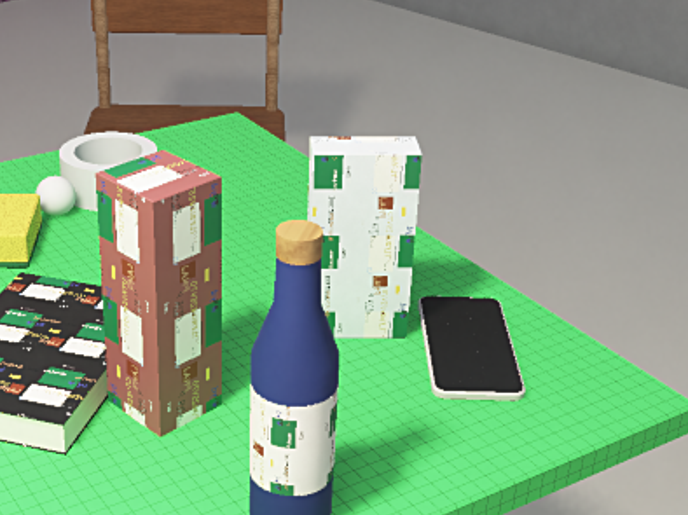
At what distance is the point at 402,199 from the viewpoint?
3.390 ft

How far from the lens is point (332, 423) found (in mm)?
828

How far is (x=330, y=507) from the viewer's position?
0.871 meters

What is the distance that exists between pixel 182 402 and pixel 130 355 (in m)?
0.057

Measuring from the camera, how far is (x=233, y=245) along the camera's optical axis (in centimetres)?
124.3

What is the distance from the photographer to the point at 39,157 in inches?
55.72

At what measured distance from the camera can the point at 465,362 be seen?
1.056 meters

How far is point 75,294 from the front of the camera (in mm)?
1083

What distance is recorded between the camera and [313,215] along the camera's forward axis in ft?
3.387

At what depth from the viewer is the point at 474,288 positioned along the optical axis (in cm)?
118.7

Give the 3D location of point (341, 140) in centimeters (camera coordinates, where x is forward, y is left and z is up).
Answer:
(103.2, 0.2, 9.9)

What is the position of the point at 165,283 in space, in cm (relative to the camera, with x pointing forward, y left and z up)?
(89.1, 13.3, -1.9)

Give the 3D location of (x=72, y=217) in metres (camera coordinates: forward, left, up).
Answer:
(1.283, 0.291, 0.043)
